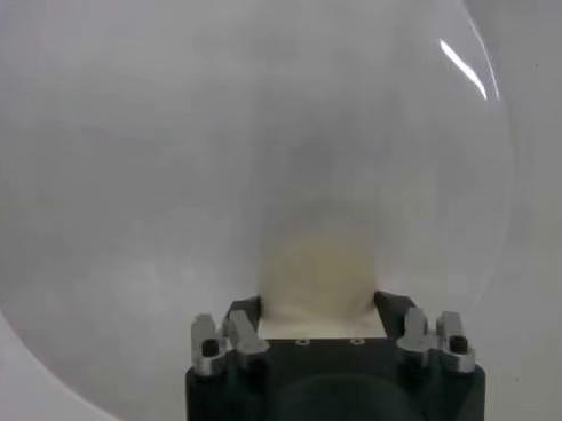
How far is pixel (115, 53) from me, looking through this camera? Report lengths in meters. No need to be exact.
0.20 m
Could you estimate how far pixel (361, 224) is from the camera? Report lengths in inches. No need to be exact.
10 in
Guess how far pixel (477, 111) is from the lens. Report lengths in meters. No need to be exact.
0.24 m
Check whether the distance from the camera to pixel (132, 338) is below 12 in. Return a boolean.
true
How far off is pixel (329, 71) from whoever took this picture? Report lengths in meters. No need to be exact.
0.23 m
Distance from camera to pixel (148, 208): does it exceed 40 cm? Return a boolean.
false
